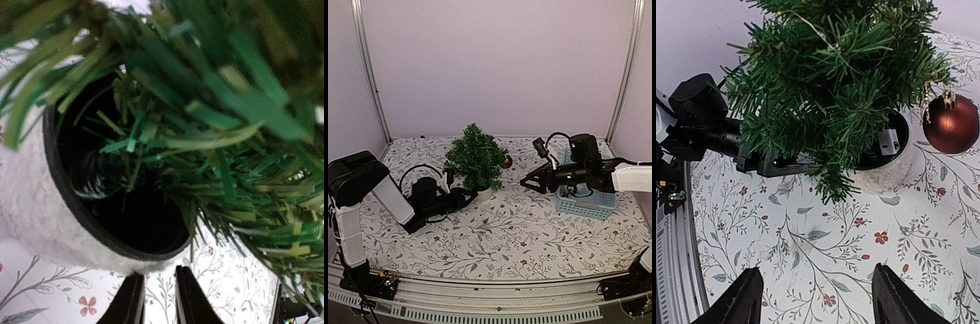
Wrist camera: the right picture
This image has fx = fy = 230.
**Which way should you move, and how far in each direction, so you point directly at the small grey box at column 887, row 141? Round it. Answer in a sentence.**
For a straight-on approach to the small grey box at column 887, row 141, shift the end effector 8 cm right and 1 cm up.

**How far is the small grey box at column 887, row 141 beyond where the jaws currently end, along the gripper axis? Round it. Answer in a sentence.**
The fingertips would draw even with the small grey box at column 887, row 141 after a forward move of 15 cm.

